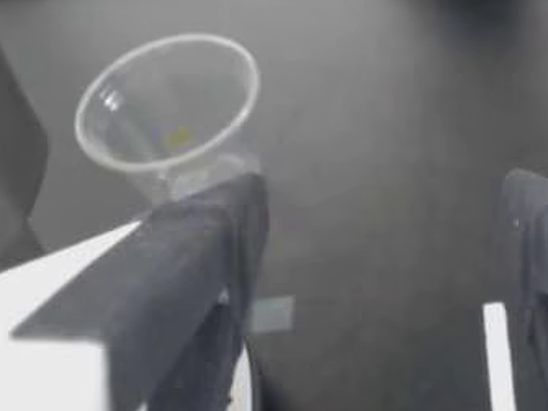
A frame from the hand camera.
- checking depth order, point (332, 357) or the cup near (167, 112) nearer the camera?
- Point (332, 357)
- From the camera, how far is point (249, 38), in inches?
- 25.2 inches
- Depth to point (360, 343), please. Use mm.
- 484 millimeters
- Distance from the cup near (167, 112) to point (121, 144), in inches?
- 1.4 inches
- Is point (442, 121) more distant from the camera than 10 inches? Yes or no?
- Yes
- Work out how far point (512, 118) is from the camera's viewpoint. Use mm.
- 541 millimeters
